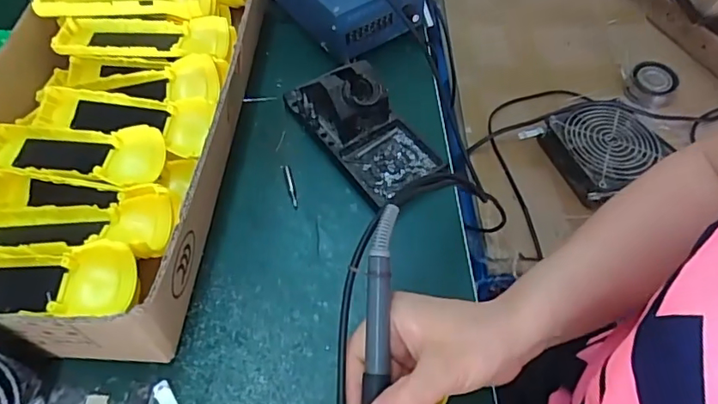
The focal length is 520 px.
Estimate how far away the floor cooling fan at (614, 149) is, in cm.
65.6
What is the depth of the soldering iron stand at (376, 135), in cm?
45.7
